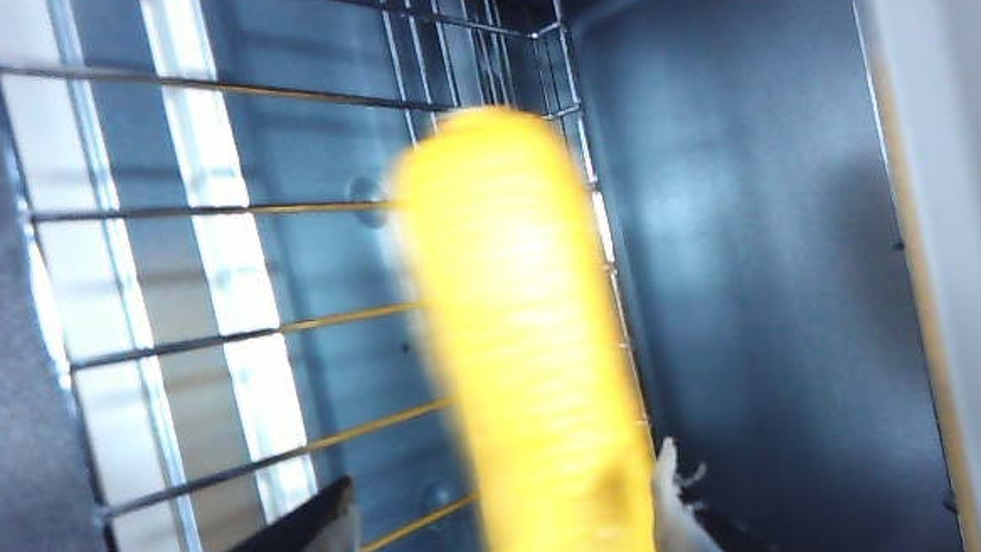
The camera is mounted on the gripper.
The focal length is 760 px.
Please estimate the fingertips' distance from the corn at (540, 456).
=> 2.3cm
